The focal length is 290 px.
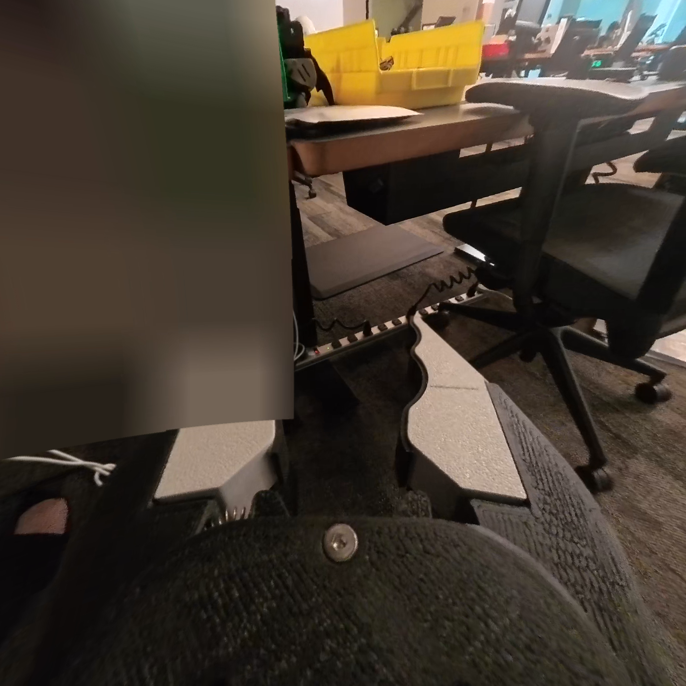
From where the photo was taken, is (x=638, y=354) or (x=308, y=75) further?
(x=308, y=75)

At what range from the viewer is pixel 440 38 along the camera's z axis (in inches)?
20.44

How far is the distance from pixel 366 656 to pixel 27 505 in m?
1.082

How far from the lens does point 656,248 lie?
1.710ft

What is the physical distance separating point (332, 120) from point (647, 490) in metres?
1.000

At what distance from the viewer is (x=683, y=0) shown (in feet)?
11.742

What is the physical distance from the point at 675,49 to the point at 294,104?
0.975 m

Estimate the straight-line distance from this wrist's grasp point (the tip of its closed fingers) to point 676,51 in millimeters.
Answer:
1191

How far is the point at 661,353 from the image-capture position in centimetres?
96.3

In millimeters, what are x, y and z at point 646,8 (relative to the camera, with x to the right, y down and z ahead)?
(3952, -4351, 3743)

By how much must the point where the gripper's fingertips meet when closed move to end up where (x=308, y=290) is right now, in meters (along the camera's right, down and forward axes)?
(-0.100, -0.139, 0.681)

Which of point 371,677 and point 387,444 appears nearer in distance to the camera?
point 371,677

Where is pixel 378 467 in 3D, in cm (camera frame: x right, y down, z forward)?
(9.1, 32.0, 74.2)

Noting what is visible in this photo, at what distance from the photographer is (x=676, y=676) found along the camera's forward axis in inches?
18.64

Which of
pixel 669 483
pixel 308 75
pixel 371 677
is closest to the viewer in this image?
pixel 371 677

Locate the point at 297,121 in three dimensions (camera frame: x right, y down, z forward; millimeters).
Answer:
(-49, -237, 308)

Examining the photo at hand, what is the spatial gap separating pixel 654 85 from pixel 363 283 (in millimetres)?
970

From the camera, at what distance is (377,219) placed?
483 mm

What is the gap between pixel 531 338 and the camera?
78.0cm

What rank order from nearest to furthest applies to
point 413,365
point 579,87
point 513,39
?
point 413,365
point 579,87
point 513,39

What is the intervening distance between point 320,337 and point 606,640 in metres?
1.060

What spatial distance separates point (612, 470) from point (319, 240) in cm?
162.4

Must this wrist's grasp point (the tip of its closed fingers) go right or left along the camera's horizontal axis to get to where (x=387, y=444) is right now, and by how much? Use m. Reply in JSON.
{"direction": "right", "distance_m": 0.122}

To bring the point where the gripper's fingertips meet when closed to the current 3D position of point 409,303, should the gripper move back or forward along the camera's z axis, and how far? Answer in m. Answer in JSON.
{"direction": "forward", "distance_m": 1.087}

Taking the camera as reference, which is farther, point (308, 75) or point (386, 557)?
point (308, 75)

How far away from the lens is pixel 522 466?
0.218ft

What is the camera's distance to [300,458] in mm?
768
